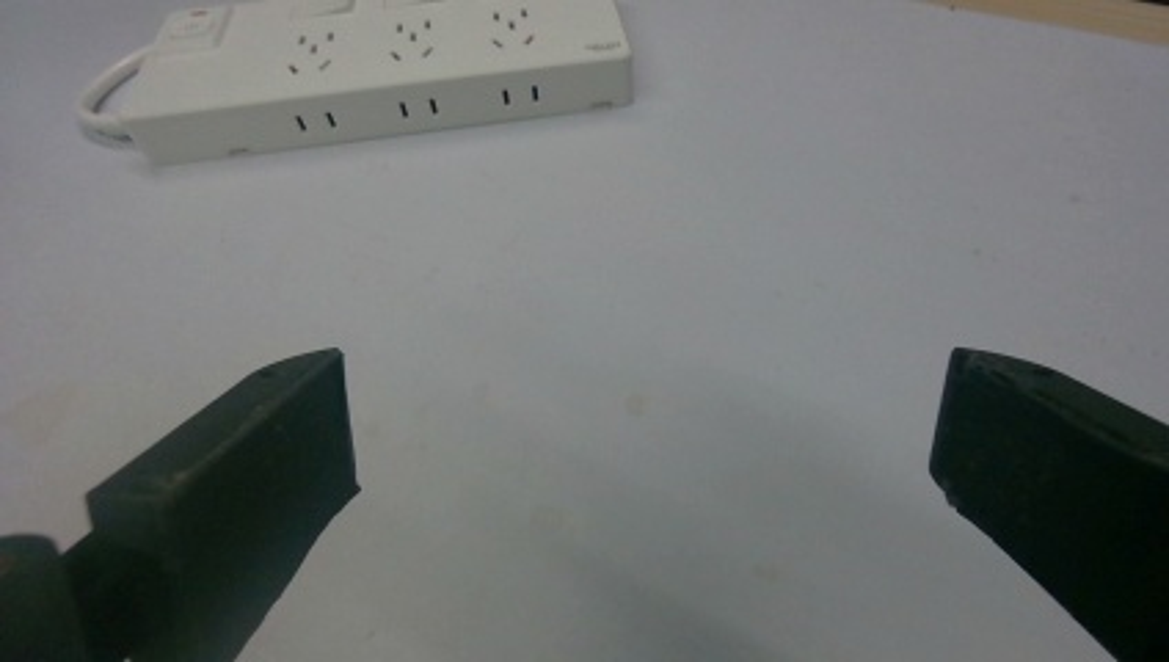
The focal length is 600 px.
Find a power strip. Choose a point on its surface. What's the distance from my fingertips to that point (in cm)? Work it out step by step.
Where the fingertips would meet: at (630, 365), depth ≈ 11.2 cm
Power strip: at (268, 75), depth ≈ 25.3 cm
Forward = object depth − fingertip depth = 25.3 − 11.2 = 14.1 cm
Right of the fingertips ≈ -14.3 cm
Down from the fingertips ≈ -11.5 cm
Straight-line distance = √(forward² + right² + down²) = √(14.1² + (-14.3)² + (-11.5)²) = 23.1 cm
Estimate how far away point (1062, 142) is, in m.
0.240
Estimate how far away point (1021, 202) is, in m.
0.222
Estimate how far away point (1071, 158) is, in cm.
23.4
